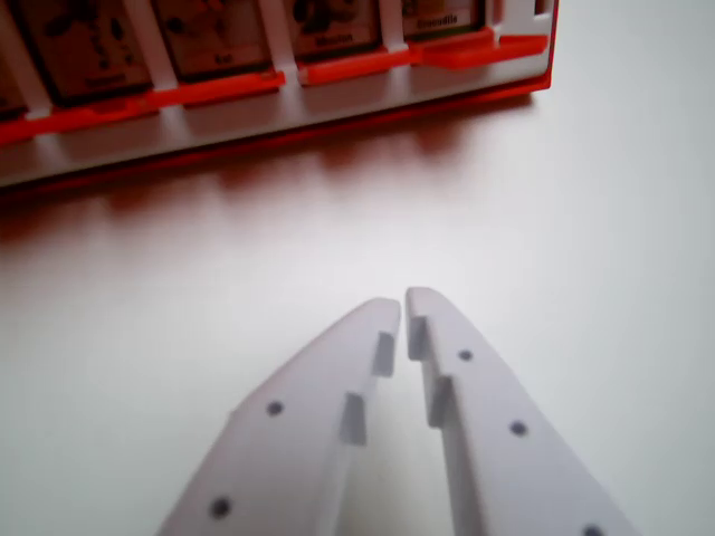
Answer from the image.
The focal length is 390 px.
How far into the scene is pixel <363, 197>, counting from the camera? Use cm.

12.0

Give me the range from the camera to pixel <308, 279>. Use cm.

11.2

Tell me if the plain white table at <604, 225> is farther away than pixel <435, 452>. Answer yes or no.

yes

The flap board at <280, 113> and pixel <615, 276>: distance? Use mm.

110

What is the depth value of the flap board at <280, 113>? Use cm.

11.0

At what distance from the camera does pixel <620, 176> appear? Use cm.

12.7

